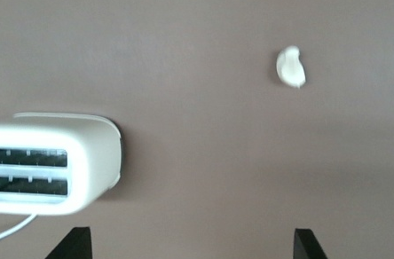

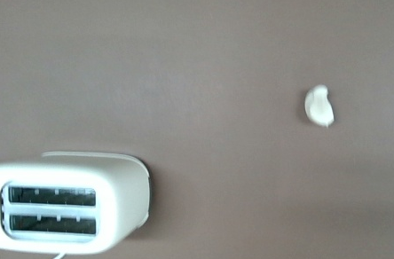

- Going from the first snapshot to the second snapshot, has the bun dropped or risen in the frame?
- Dropped.
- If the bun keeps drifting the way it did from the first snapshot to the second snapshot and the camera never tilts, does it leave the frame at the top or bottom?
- Bottom.
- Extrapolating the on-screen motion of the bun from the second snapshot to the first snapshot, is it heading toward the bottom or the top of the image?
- The top.
